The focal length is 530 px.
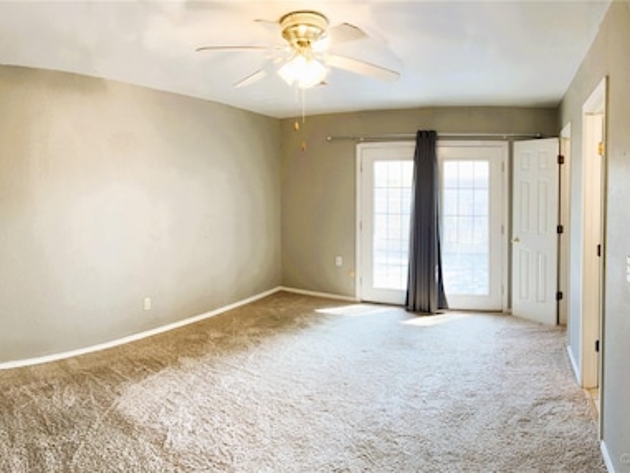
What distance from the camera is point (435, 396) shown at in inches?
138

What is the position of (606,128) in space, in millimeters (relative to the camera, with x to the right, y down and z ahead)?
(1480, -552, 2758)

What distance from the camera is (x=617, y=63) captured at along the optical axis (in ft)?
8.29

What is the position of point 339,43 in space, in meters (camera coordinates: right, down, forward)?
(0.15, -1.21, 3.34)

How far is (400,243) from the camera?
627cm

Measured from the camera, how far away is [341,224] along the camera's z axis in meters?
6.50

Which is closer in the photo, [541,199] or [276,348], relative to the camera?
[276,348]

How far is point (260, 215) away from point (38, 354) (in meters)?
3.04

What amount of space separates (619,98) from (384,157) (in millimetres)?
3776

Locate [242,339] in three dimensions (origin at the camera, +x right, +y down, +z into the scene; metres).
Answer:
(-0.67, 0.94, 4.77)

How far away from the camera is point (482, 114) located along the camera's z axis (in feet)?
19.2

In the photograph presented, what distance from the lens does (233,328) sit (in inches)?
203

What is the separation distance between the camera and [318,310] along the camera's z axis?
597 cm

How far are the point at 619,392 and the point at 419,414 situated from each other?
44.2 inches

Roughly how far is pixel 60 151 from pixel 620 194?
12.6 feet

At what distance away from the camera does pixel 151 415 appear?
3.14 metres

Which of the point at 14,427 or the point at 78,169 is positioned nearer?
the point at 14,427

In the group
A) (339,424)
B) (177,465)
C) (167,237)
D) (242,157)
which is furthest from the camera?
(242,157)

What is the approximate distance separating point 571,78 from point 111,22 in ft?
11.6

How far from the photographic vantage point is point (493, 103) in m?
5.65

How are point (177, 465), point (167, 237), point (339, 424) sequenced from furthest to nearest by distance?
point (167, 237), point (339, 424), point (177, 465)

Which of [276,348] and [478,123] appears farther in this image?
[478,123]

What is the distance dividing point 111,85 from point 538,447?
4098 millimetres
